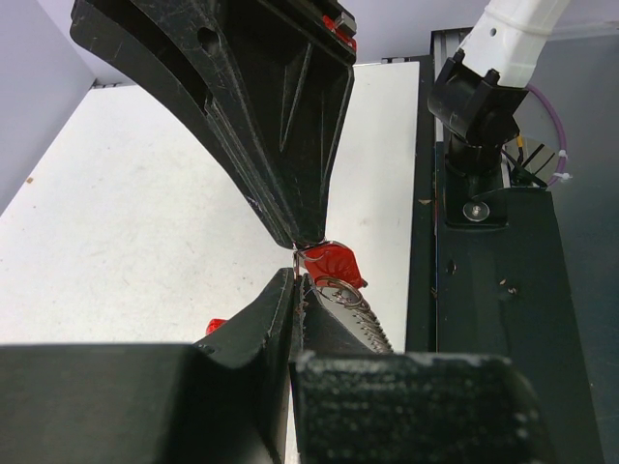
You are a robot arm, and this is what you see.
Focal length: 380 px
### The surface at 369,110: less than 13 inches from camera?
No

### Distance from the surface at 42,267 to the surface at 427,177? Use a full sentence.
The actual distance between the surface at 427,177 and the surface at 42,267 is close to 23.4 inches.

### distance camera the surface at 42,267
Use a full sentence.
The depth at the surface at 42,267 is 23.0 inches.

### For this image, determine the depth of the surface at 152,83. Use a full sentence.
Measured from the camera, the surface at 152,83 is 6.0 inches away.

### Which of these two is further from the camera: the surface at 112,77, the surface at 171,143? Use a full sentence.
Comparing the surface at 112,77 with the surface at 171,143, the object at greater depth is the surface at 112,77.

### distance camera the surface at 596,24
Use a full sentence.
The depth at the surface at 596,24 is 23.2 inches.

